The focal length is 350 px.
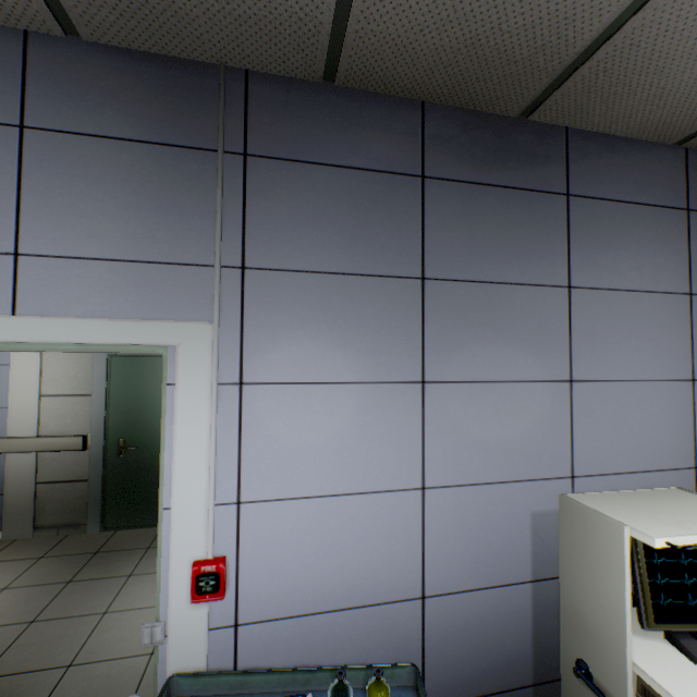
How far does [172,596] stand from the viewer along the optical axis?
1359mm

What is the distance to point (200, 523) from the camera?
4.56ft

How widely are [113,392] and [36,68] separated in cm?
366

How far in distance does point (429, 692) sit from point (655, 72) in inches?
114

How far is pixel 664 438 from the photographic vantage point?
6.26 ft

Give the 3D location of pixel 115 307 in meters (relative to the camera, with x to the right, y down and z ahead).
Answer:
(-0.91, -0.16, 1.37)

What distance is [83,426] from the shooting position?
4.13 m

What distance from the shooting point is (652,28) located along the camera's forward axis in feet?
4.27

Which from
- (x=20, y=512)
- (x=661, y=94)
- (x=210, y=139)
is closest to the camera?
(x=210, y=139)

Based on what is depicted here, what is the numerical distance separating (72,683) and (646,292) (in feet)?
13.6

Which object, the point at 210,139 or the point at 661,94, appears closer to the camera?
the point at 210,139

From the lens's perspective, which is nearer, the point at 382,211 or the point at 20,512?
the point at 382,211

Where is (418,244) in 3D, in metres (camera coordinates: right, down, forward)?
(0.33, -0.49, 1.64)

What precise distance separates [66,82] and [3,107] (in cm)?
24

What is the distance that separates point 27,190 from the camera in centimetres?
132

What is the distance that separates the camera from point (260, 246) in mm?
1491

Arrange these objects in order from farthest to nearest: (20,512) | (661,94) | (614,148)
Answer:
(20,512), (614,148), (661,94)

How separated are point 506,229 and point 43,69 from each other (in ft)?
6.79

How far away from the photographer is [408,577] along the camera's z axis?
158 cm

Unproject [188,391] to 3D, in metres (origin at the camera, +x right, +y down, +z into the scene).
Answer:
(-0.64, 0.17, 1.40)

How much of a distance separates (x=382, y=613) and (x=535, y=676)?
875mm

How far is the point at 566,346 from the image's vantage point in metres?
1.80

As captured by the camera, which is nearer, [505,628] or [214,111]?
[214,111]
